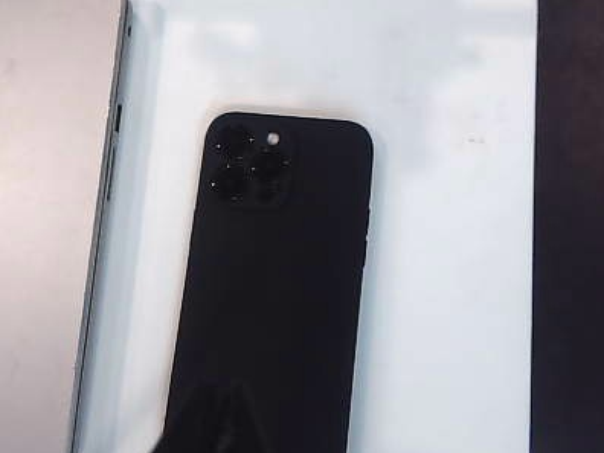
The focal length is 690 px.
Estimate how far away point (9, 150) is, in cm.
32.9
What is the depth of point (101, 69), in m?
0.33
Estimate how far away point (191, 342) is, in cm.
30.2
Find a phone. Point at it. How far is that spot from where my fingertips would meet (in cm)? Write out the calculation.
Where the fingertips would meet: at (223, 411), depth ≈ 9.6 cm
Phone: at (270, 304), depth ≈ 30.4 cm
Ahead = object depth − fingertip depth = 30.4 − 9.6 = 20.8 cm
Right of the fingertips ≈ 0.1 cm
Down from the fingertips ≈ 3.4 cm
Distance = √(ahead² + right² + down²) = √(20.8² + 0.1² + 3.4²) = 21.1 cm
